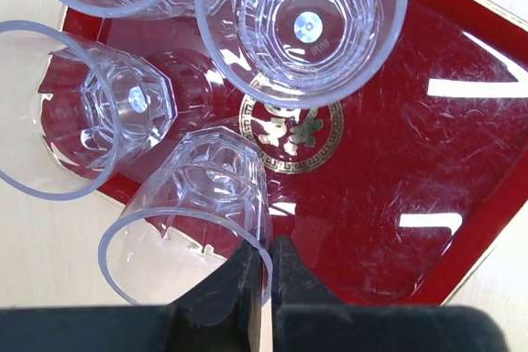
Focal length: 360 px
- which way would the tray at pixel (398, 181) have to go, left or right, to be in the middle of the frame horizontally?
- Left
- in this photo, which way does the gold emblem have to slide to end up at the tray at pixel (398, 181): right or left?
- Right
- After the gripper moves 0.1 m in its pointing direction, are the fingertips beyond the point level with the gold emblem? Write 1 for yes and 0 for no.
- 1
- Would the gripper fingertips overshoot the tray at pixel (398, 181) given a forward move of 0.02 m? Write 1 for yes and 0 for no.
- 0
